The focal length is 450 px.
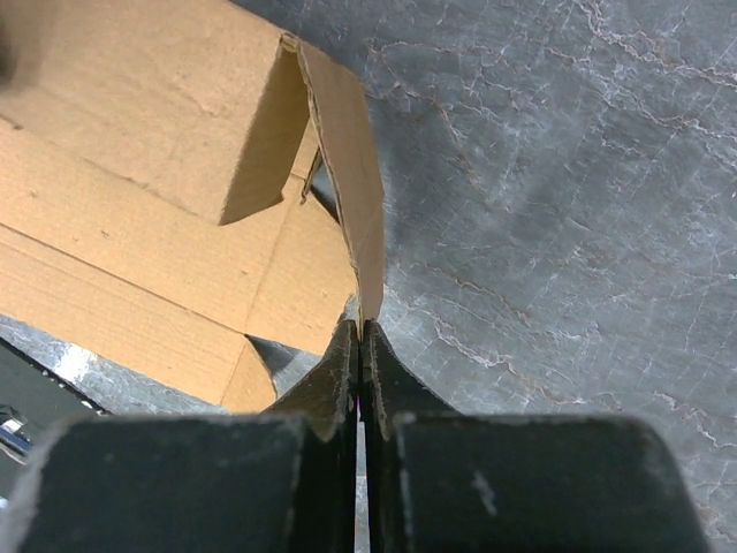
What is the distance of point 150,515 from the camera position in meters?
0.030

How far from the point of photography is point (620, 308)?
21.2cm

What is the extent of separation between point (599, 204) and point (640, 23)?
70mm

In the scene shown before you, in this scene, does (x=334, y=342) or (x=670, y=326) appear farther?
(x=670, y=326)

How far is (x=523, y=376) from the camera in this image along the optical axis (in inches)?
9.09

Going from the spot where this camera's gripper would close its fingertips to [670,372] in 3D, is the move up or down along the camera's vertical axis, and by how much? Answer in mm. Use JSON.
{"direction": "down", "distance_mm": 29}

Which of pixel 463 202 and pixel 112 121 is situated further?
pixel 463 202

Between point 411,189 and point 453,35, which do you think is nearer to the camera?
point 453,35

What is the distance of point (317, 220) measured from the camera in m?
0.207

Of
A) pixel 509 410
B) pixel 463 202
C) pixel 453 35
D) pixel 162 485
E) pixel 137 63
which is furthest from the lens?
pixel 509 410

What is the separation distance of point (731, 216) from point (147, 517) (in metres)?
0.239

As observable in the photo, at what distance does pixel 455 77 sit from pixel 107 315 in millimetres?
212

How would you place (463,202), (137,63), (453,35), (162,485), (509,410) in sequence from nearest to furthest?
(162,485), (137,63), (453,35), (463,202), (509,410)

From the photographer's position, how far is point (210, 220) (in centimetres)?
11.8

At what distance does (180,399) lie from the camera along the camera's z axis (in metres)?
0.262

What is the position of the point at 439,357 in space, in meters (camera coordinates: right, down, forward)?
(0.038, 0.042, 0.232)

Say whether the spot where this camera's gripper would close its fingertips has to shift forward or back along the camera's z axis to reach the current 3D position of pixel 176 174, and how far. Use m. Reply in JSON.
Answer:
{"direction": "back", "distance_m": 0.035}

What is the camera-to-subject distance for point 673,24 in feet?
0.553

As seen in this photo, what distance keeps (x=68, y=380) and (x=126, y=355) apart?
5.0 cm

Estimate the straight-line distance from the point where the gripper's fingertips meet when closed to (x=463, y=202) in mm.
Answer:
87

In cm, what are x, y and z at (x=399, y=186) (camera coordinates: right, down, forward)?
(1.5, -4.1, 20.2)

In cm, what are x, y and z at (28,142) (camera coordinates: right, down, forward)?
(-16.0, -6.4, 21.1)

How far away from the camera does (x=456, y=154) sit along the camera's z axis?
0.639 ft

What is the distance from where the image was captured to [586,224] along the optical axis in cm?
19.9

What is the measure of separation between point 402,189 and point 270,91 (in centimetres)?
10.3

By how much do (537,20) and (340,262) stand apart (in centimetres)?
12.7

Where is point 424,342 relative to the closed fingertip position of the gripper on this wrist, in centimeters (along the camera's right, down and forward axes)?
(3.2, 1.5, 8.1)
